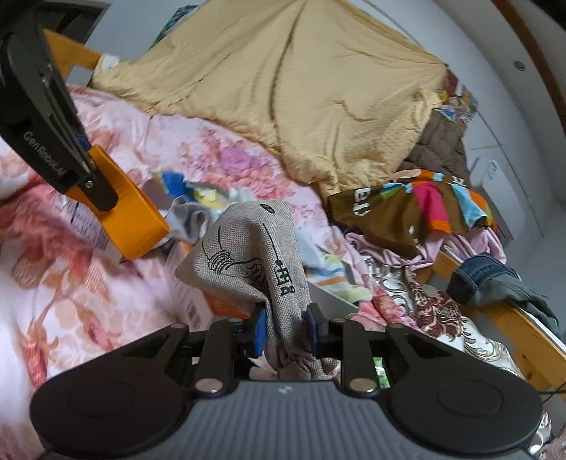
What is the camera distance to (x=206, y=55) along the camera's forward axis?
0.845m

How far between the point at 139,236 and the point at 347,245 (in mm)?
560

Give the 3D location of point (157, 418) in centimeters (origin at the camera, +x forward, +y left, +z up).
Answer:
(4.0, 2.6, -3.5)

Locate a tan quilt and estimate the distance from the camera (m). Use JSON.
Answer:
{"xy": [283, 88], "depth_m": 0.906}

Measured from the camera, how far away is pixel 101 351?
12.7cm

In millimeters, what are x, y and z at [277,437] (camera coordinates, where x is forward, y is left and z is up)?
(40, 2, -36)

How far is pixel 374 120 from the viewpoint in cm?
96.6

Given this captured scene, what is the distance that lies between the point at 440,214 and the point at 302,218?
0.385 meters

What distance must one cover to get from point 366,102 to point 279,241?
1.150 m

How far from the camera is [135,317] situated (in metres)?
0.181

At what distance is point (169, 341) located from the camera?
7.6 centimetres

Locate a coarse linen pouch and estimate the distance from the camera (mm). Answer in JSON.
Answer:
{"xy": [248, 262], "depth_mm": 146}

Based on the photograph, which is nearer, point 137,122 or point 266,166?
point 137,122

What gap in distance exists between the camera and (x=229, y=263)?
146mm

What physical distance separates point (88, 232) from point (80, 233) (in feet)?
0.039

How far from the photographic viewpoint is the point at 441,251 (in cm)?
62.3

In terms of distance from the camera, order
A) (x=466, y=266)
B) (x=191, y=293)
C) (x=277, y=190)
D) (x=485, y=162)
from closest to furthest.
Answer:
(x=191, y=293) < (x=466, y=266) < (x=277, y=190) < (x=485, y=162)

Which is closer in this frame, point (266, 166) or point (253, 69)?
point (266, 166)

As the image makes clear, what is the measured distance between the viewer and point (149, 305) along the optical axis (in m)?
0.202
